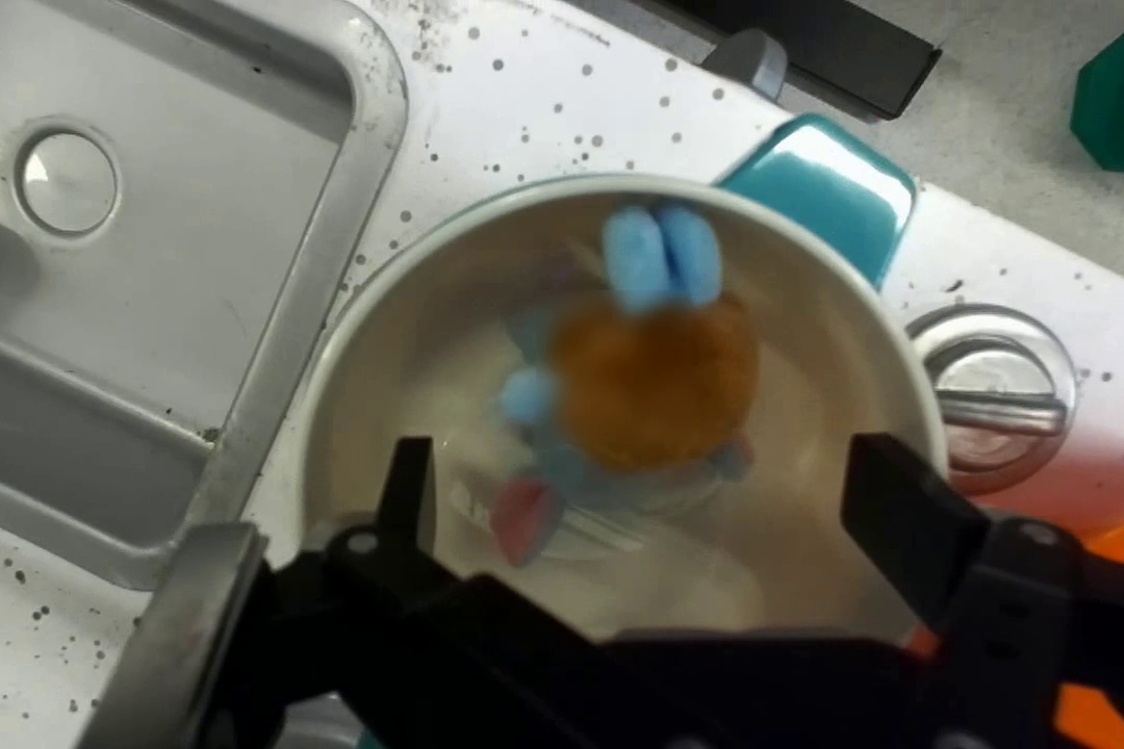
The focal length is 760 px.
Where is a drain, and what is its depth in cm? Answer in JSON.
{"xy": [65, 170], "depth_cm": 29.0}
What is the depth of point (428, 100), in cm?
21.0
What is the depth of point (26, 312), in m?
0.300
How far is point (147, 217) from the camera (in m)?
0.290
